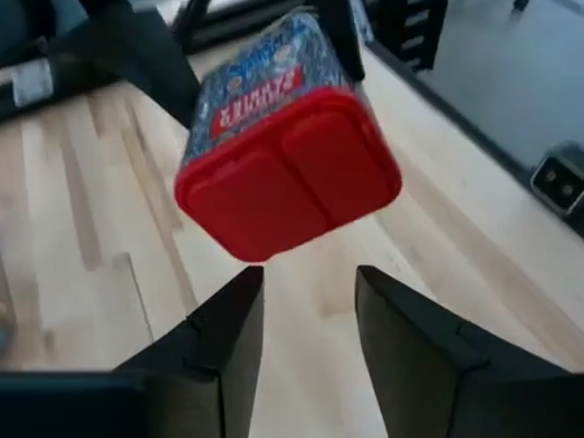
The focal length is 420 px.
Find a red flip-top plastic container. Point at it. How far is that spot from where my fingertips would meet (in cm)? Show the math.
Where the fingertips would meet: pixel (314, 282), depth ≈ 11.0 cm
Red flip-top plastic container: pixel (290, 170), depth ≈ 12.3 cm
Ahead = object depth − fingertip depth = 12.3 − 11.0 = 1.3 cm
Right of the fingertips ≈ -0.6 cm
Down from the fingertips ≈ -3.0 cm
Total distance = √(ahead² + right² + down²) = √(1.3² + (-0.6)² + (-3.0)²) = 3.3 cm
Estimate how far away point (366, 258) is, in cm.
36.7
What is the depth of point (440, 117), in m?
0.462
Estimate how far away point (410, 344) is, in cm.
7.4
